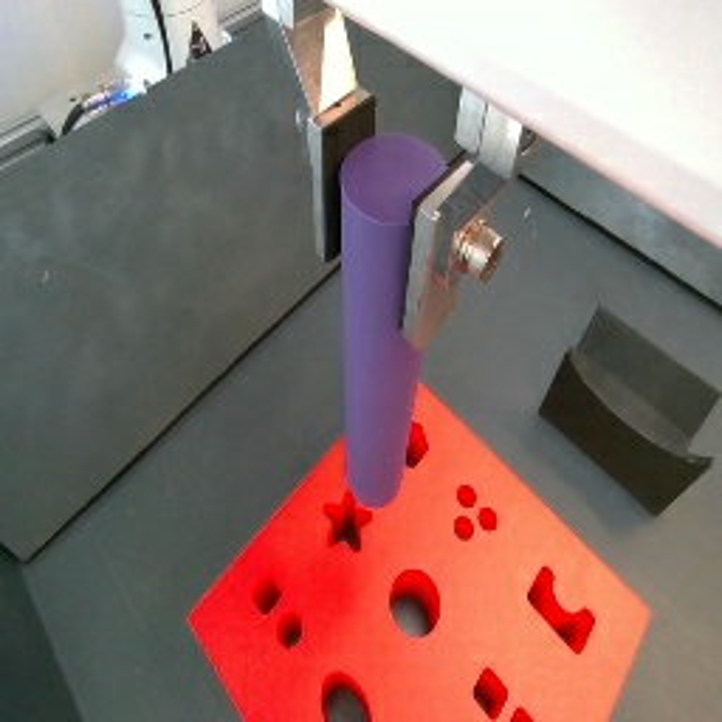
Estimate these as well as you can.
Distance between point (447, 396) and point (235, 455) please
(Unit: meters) Roughly 0.21 meters.
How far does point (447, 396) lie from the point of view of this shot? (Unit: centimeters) Depth: 44 centimeters.
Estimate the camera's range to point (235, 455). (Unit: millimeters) 412 millimeters from the camera.
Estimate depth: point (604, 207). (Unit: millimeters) It's about 546 millimeters away.
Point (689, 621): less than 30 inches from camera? Yes
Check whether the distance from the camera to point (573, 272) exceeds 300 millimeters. Yes
